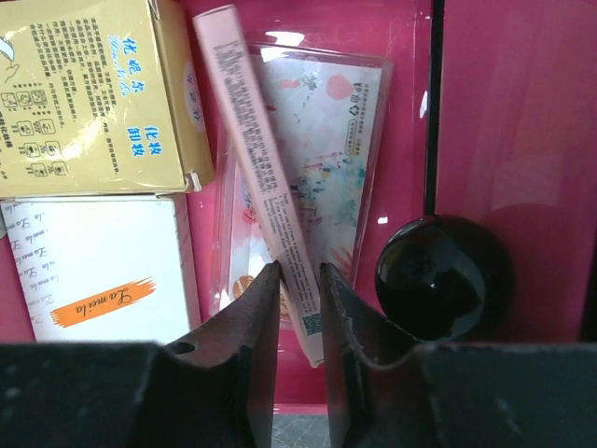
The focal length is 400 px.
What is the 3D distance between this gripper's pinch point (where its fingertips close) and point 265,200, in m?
0.030

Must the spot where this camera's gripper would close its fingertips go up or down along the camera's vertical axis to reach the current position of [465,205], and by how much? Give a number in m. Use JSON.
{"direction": "up", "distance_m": 0.022}

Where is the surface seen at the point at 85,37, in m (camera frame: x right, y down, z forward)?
(-0.068, -0.060, 0.129)

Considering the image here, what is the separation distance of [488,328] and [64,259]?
16.9 cm

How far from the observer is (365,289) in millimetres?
182

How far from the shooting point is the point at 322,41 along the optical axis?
0.517ft

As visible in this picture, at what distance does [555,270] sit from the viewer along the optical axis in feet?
0.261

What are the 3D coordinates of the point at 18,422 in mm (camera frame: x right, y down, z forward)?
(-21, 15, 31)

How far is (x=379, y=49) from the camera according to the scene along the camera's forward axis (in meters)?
0.157

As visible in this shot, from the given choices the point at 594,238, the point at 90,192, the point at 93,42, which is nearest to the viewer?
the point at 594,238

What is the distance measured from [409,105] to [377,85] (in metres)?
0.020

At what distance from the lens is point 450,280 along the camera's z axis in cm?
8.7

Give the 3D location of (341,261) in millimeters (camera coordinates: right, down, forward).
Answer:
(18, 16, 168)

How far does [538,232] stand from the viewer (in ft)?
0.272

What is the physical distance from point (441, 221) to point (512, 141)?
0.023m

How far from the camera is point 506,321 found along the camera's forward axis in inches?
3.61

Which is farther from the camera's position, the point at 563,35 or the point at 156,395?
the point at 563,35

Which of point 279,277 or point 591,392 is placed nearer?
point 591,392

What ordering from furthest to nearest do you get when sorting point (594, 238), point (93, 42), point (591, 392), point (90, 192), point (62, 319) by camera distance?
1. point (62, 319)
2. point (90, 192)
3. point (93, 42)
4. point (594, 238)
5. point (591, 392)

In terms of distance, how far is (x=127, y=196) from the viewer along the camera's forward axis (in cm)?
16.7

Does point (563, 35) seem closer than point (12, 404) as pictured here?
No

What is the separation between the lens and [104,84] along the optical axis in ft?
0.441

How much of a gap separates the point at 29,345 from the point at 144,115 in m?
0.117

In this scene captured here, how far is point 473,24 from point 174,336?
167mm

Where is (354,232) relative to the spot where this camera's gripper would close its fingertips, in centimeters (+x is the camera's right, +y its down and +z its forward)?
(2.2, -1.4, 1.5)

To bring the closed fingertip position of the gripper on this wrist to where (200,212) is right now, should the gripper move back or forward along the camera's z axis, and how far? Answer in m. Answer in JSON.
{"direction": "forward", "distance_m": 0.030}

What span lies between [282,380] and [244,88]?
123mm
